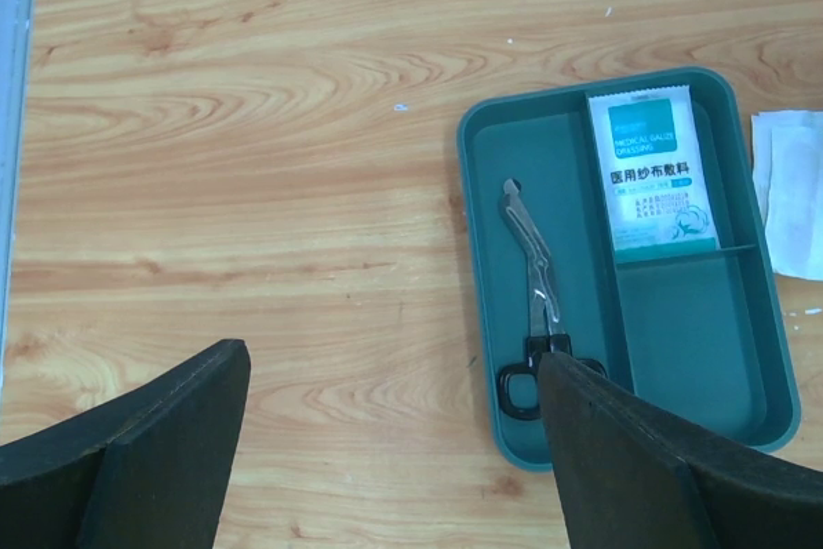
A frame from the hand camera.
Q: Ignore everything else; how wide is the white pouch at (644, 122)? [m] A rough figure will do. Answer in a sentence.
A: Side to side, the width of the white pouch at (644, 122) is about 0.06 m.
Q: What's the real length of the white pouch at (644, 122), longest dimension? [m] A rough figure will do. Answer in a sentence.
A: The longest side of the white pouch at (644, 122) is approximately 0.10 m.
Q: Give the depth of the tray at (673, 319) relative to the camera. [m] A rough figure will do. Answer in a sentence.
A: The depth at the tray at (673, 319) is 0.34 m.
